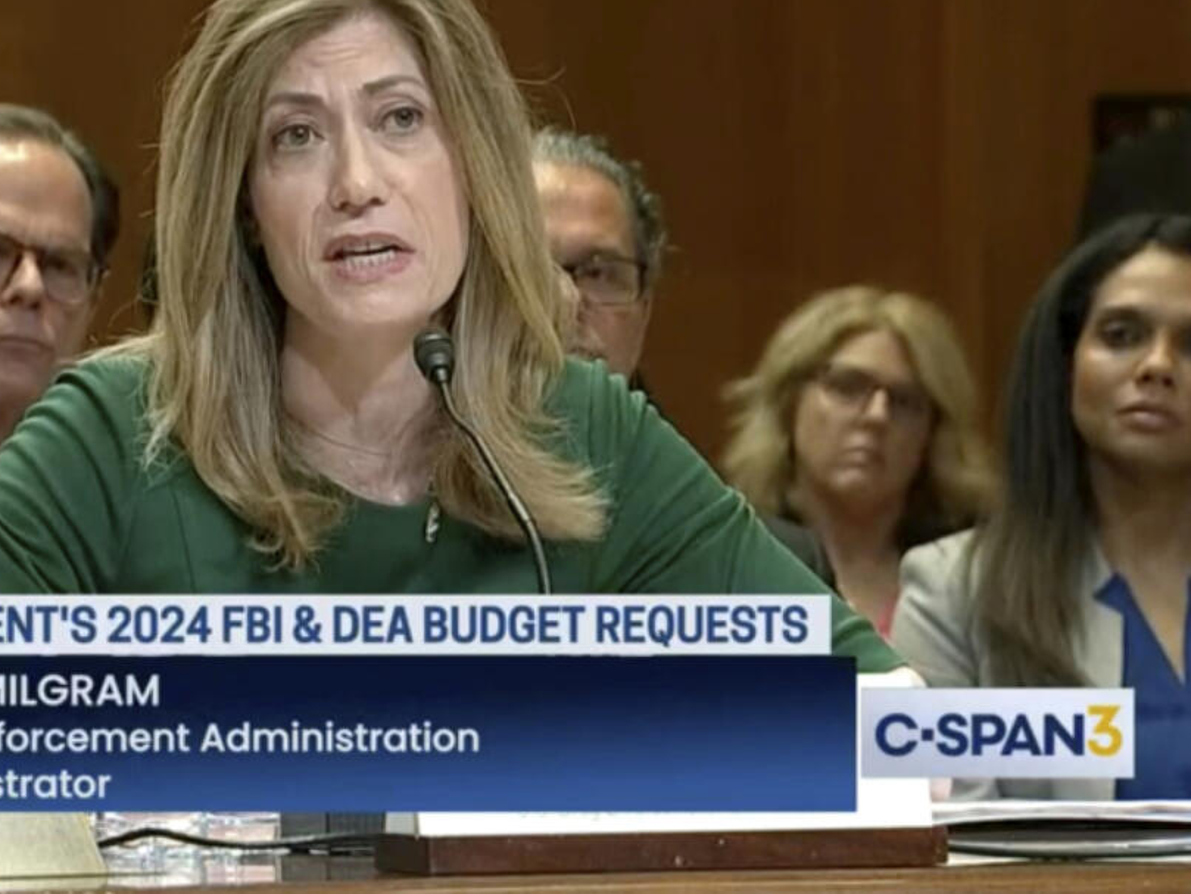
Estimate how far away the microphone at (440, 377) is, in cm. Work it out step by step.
Edge pixels: (423, 331), (544, 594)
Actual size across the line of sight ≈ 19.7 cm
Apparent size = √((544 - 423)² + (594 - 331)²) = 289 px
Focal length ≈ 6330 px
Distance = focal length × actual size / apparent size = 6330 × 19.7 / 289 = 431.5 cm
